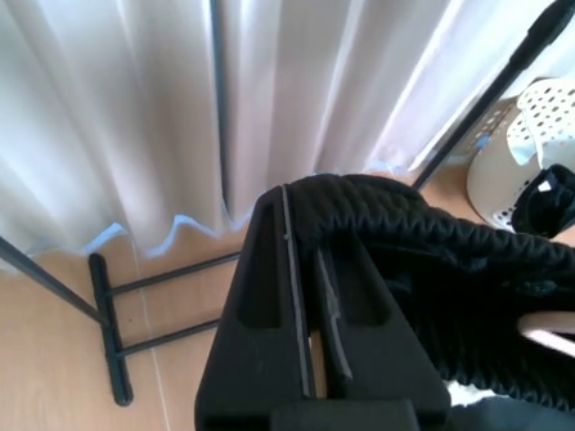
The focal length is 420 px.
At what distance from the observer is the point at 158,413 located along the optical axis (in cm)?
105.8

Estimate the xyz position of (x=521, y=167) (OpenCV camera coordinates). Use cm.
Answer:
(59.3, -12.1, 109.9)

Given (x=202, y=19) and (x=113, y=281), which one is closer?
(x=202, y=19)

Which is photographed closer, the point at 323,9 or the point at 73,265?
the point at 323,9

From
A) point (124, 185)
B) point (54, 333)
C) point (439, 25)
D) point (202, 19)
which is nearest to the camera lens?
point (202, 19)

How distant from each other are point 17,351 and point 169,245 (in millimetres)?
498

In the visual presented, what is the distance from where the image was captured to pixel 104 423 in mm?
1037

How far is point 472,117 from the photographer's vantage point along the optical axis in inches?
27.58

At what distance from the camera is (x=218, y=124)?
0.846 meters

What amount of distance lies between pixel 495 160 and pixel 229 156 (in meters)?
0.757

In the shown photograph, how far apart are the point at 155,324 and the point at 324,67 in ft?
2.647

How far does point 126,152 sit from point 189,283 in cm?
47.9

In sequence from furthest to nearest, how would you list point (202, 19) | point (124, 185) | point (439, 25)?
1. point (124, 185)
2. point (439, 25)
3. point (202, 19)

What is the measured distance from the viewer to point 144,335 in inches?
44.46

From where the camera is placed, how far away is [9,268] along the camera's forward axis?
3.872 ft

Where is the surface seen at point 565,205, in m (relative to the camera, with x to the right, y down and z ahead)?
(0.667, -0.025, 1.045)

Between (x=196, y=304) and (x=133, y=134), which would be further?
(x=196, y=304)

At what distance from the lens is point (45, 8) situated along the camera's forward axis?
0.546 metres

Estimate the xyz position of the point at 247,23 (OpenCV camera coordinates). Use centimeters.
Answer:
(-6.2, -29.5, 64.6)

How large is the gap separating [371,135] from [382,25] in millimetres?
335

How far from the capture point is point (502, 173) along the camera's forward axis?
1.185m

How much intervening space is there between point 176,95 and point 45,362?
0.830m

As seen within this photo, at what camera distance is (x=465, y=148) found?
4.490 feet
